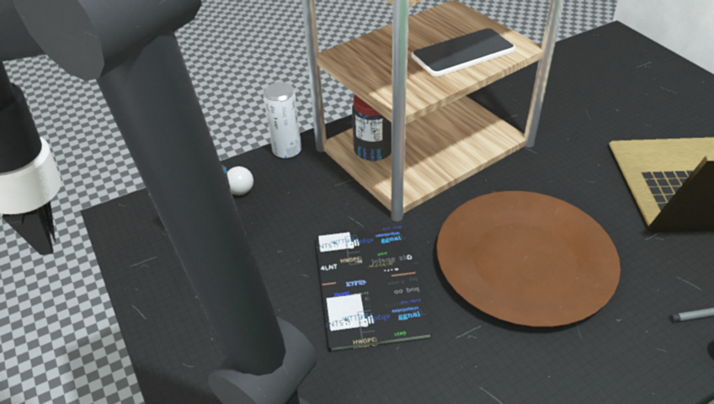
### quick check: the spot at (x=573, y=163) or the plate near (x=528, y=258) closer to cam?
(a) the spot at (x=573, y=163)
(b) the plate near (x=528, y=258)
(b) the plate near (x=528, y=258)

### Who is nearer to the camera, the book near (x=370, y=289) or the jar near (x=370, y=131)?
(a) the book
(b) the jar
(a) the book

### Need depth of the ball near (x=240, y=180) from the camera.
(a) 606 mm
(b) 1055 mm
(b) 1055 mm

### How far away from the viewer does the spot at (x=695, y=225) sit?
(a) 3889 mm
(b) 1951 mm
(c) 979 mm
(c) 979 mm

